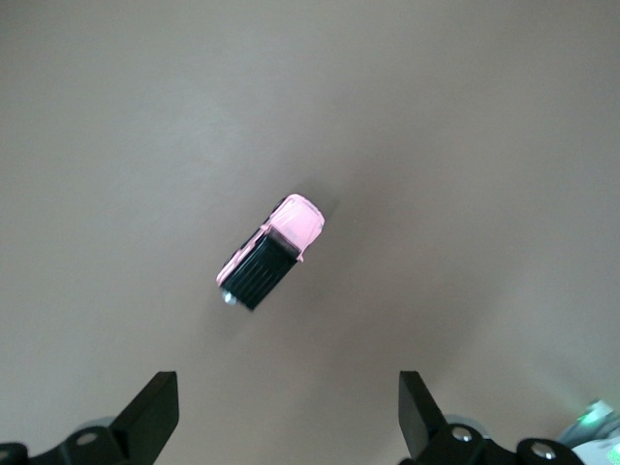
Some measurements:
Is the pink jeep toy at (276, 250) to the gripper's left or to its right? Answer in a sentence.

Relative to my fingers, the pink jeep toy at (276, 250) is on my left.

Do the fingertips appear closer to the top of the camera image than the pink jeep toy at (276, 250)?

No.

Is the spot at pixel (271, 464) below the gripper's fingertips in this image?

Yes.

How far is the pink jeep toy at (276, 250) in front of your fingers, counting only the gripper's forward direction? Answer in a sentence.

Projected onto the approach axis, the distance from the fingertips to the pink jeep toy at (276, 250) comes to 21.2 cm.

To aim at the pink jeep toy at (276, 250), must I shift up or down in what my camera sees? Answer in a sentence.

Going by the hand-eye camera, the hand must shift toward the pink jeep toy at (276, 250) up.

